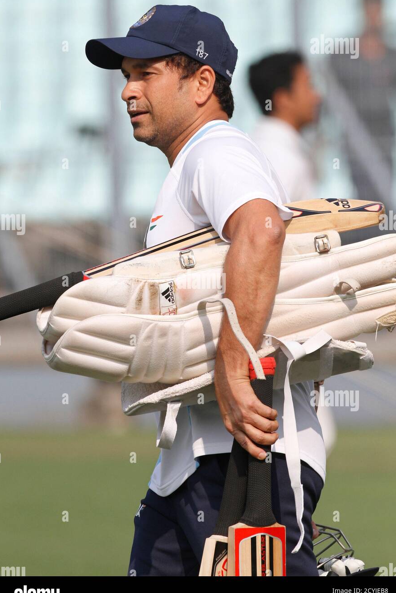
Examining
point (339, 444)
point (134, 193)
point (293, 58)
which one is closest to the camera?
point (293, 58)

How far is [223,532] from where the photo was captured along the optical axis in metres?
3.48

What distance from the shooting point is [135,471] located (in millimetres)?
12715

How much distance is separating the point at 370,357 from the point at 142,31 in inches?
41.2

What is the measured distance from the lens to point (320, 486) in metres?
4.01

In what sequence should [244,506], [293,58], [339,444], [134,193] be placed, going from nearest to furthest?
[244,506] → [293,58] → [339,444] → [134,193]

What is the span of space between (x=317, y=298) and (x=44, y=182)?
1578 centimetres

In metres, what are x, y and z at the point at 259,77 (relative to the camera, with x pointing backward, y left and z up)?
(-8.27, -0.30, 1.05)

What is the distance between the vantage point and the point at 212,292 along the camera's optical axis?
12.0 feet

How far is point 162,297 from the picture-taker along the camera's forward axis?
3.63m

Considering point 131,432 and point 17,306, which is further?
point 131,432

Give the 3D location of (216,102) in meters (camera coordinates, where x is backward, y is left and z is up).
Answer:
(-4.35, -0.05, 0.49)

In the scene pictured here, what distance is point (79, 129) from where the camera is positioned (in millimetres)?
19353

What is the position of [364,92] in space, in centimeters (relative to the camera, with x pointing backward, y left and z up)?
(-1960, -190, 233)

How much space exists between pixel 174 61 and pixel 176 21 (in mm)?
97

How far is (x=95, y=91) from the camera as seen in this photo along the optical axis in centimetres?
1935

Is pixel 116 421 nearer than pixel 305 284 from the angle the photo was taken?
No

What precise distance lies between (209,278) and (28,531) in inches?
238

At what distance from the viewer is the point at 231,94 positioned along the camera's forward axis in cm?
445

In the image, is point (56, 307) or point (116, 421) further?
point (116, 421)

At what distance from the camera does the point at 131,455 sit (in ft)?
41.8

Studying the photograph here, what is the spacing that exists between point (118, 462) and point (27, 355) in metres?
5.63

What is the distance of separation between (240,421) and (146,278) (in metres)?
0.37
